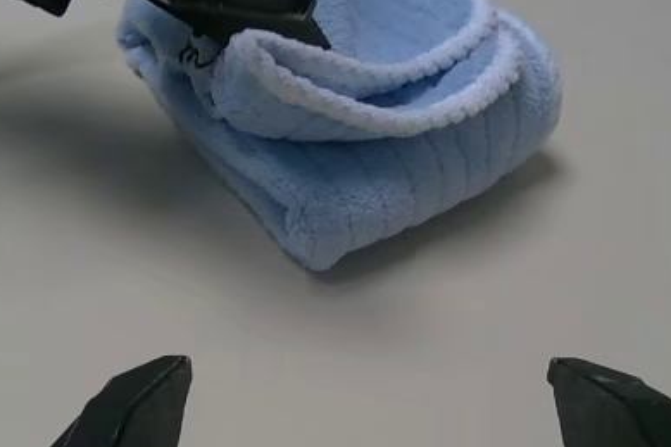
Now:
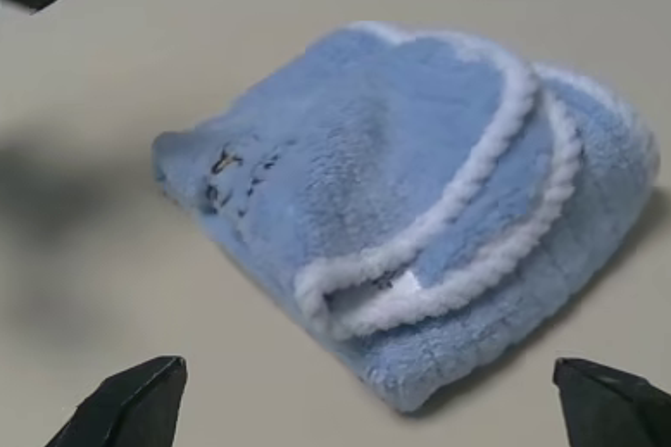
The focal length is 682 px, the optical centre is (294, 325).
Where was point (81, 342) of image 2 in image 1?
[32, 162]
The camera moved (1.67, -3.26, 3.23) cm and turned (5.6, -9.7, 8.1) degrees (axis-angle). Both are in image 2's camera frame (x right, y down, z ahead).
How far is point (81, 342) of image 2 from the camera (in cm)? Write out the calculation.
In image 1: (32, 162)
Lens distortion: small
With the camera's turn undone = (32, 162) rotated by (-5.6, 9.7, -8.1) degrees = (146, 265)
Parallax in y = 265 - 342 = -77 px
Pixels from centre = 265 - 325 = -60 px
Depth = (focal length * move down - pixels from centre * move ahead) / parallax = (682 * (-3.26) - (-60) * 3.23) / (-77) = (-2223.32 - (-193.8)) / (-77) = -2029.52 / (-77) = 26.4 cm
